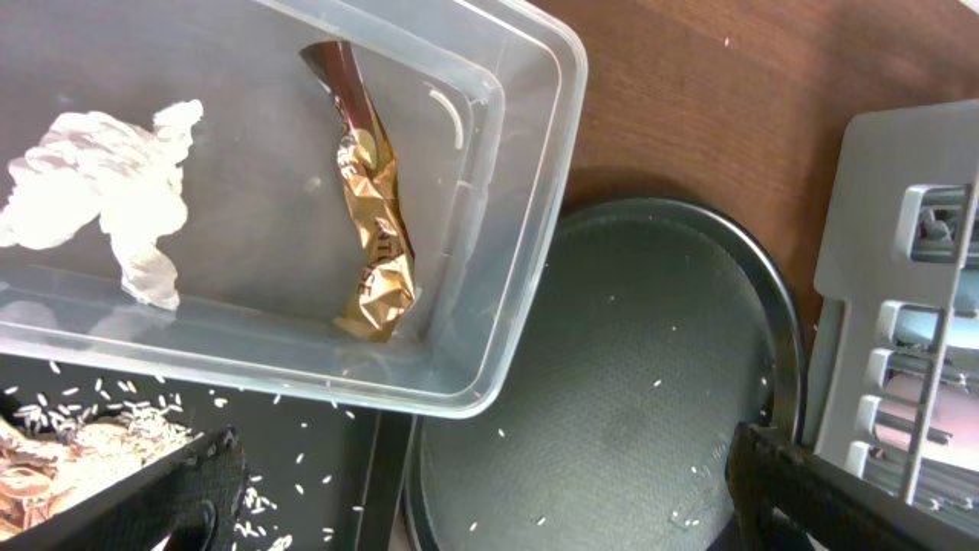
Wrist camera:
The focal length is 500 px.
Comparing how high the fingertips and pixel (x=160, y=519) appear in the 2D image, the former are higher.
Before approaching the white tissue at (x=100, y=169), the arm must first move 16.7 cm to the left and 2.1 cm up.
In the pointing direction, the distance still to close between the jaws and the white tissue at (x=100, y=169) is 13.8 cm.
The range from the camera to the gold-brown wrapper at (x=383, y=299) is 27.7 cm.
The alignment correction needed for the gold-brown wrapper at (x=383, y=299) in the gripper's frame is 5.9 cm to the left and 6.1 cm down.
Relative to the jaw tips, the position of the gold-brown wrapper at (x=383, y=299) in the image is higher.
